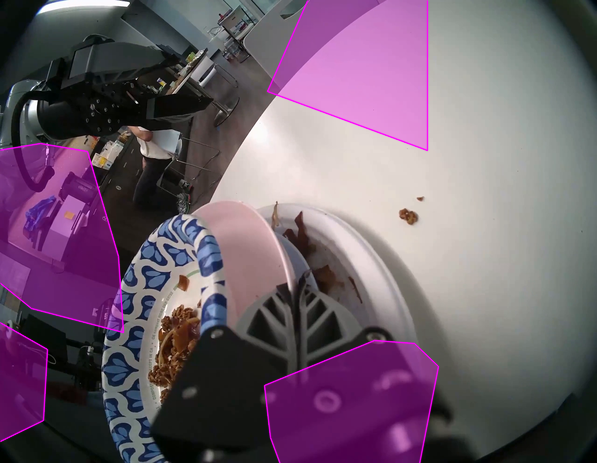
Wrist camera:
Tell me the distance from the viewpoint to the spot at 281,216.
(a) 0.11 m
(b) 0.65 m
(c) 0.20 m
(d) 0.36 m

c

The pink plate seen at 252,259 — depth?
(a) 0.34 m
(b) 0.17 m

b

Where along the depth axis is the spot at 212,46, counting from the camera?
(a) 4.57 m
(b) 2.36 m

a

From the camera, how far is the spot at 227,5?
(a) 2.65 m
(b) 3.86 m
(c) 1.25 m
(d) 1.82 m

b

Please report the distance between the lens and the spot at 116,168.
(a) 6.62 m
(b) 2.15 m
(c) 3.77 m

b

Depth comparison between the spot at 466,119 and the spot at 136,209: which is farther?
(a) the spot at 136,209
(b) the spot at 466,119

a

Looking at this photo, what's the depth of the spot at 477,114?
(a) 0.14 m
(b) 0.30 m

a

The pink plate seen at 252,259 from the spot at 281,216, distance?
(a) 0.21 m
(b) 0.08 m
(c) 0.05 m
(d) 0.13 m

c

